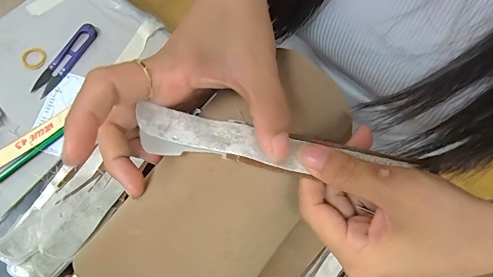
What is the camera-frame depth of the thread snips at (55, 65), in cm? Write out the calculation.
Edges: (90, 23), (33, 92)
Real size across the line of sight ≈ 10.2 cm
Size in pixels = √((90 - 33)² + (92 - 23)²) = 89 px
Focal length ≈ 340 px
Distance = focal length · real size / size in pixels = 340 · 10.2 / 89 = 39.0 cm
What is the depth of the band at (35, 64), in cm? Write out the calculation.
Edges: (20, 57), (46, 57)
Real size across the line of sight ≈ 3.0 cm
Size in pixels = 46 - 20 = 26 px
Distance = focal length · real size / size in pixels = 340 · 3.0 / 26 = 39.2 cm
